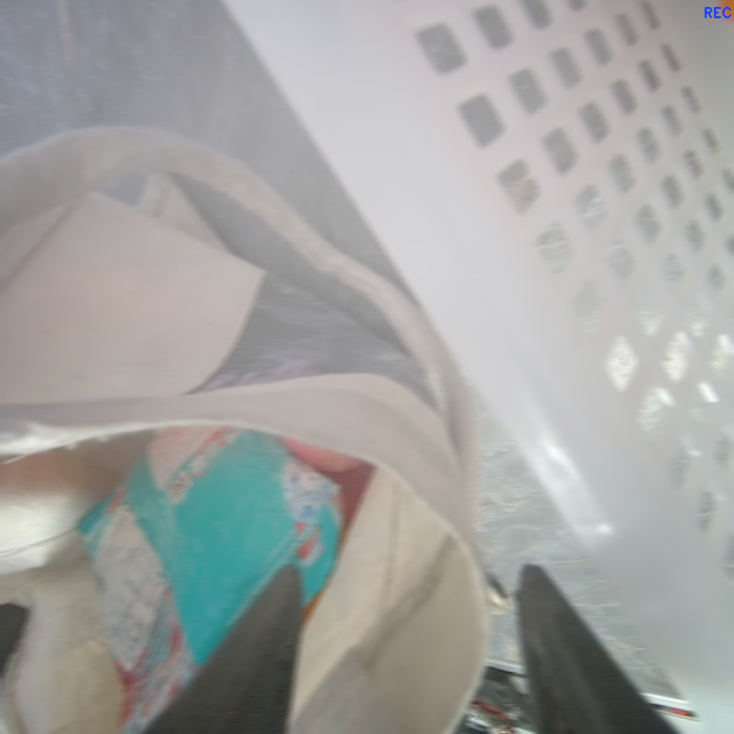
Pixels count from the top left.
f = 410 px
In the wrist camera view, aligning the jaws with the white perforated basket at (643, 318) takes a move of 0.044 m right and 0.059 m up.
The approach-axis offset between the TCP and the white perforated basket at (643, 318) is 0.008 m.
